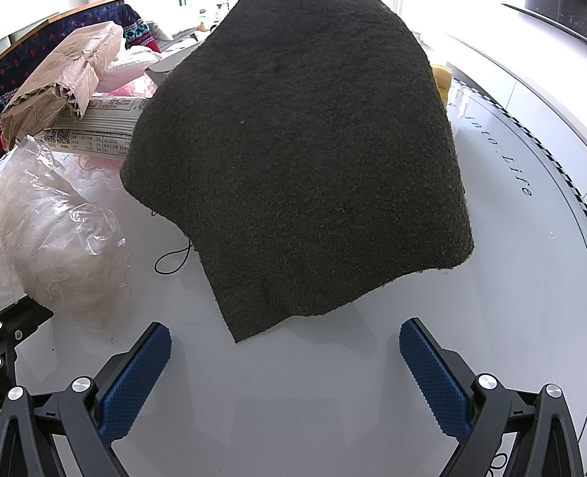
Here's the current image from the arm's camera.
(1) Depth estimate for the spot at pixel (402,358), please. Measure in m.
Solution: 0.105 m or so.
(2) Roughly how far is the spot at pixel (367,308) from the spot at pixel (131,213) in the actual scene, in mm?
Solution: Around 145 mm, point to point.
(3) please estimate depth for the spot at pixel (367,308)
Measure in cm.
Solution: Around 11.9 cm.
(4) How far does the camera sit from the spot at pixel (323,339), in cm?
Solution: Estimated at 11.0 cm.
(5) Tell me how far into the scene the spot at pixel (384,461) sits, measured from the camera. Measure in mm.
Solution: It's about 78 mm away.
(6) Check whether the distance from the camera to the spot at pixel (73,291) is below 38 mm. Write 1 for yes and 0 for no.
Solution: 0
